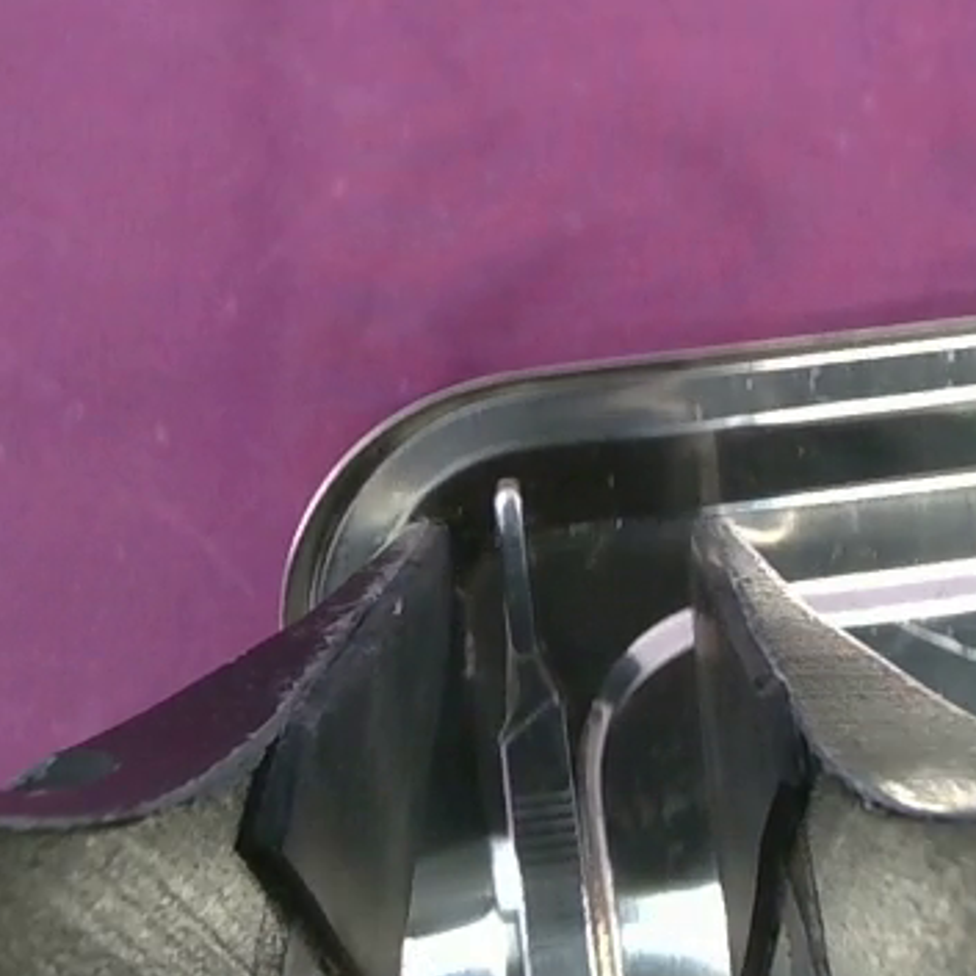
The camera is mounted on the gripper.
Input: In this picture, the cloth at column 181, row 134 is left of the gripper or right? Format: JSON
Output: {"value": "left"}
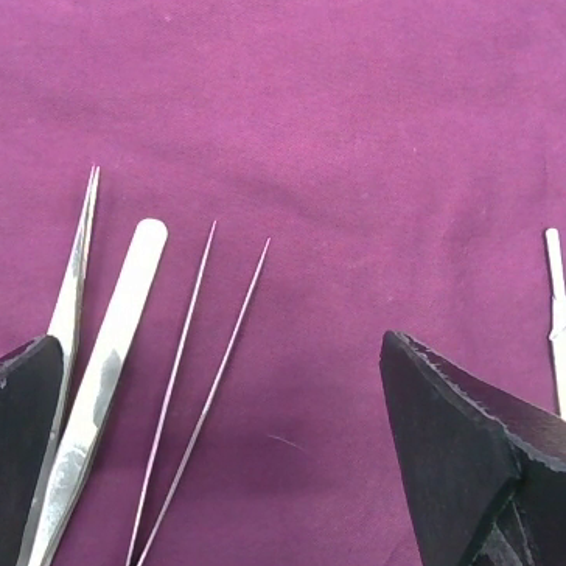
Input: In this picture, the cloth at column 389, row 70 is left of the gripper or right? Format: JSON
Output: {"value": "right"}
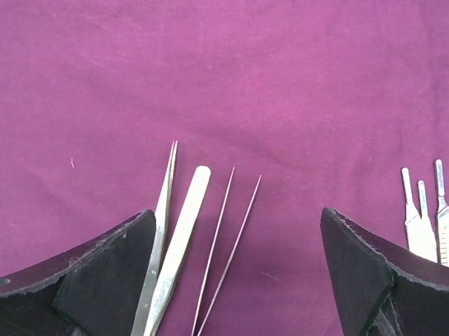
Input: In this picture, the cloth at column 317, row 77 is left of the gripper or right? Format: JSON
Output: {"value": "right"}
